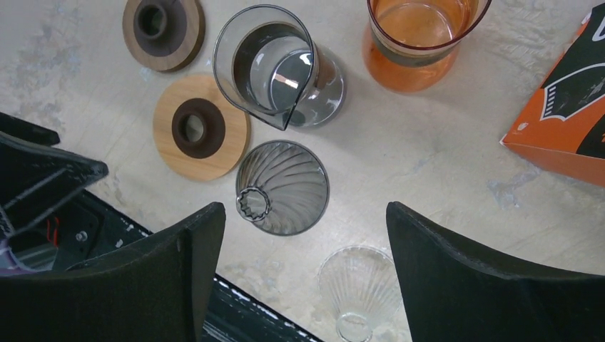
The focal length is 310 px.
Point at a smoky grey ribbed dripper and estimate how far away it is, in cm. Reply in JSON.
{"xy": [285, 187], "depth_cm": 34.5}
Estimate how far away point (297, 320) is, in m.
0.367
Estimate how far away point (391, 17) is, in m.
0.300
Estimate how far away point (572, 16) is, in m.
0.271
